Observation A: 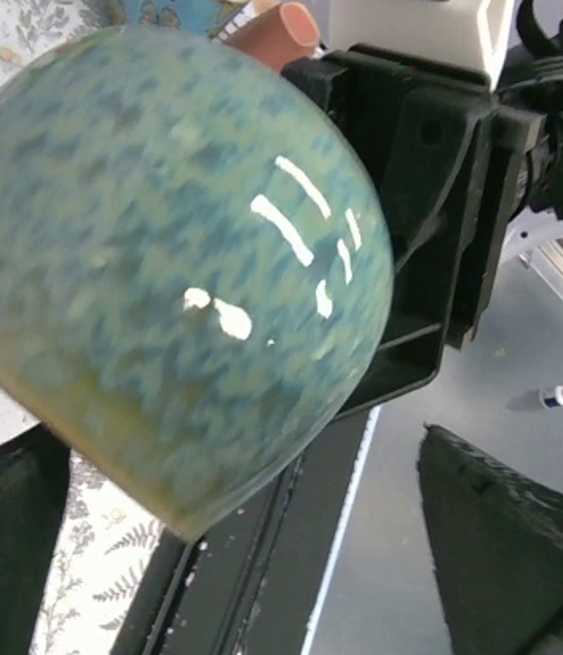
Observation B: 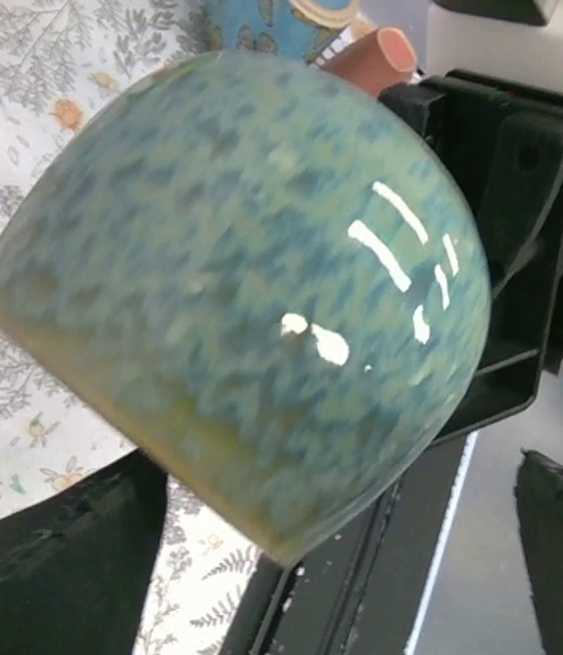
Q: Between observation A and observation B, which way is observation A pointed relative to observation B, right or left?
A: Right
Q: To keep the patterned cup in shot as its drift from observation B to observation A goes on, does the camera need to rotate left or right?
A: Left
